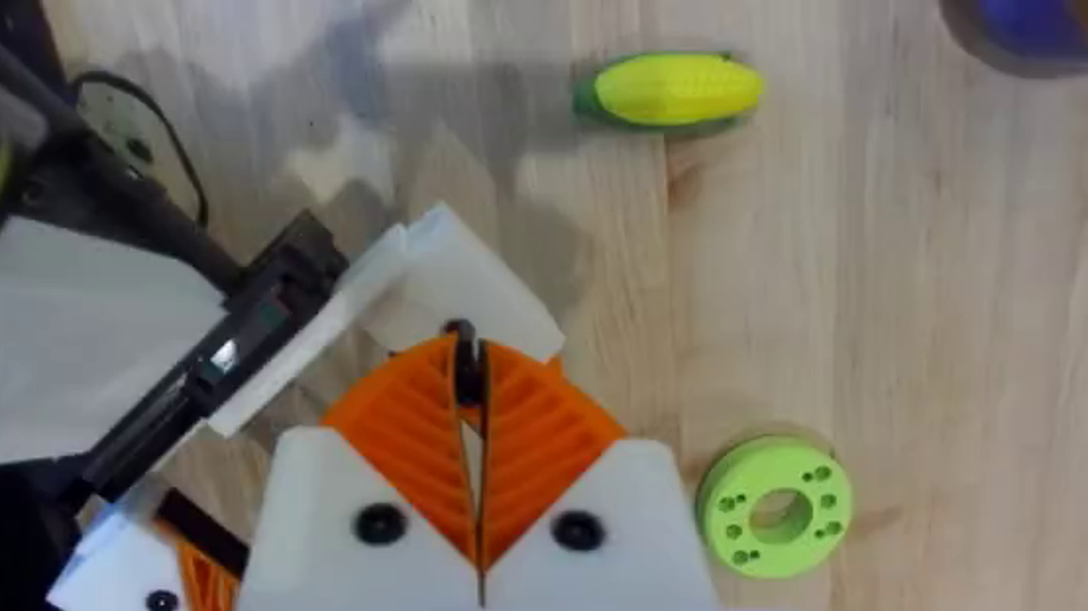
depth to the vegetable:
0.335 m
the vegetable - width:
0.035 m
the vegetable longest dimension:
0.091 m
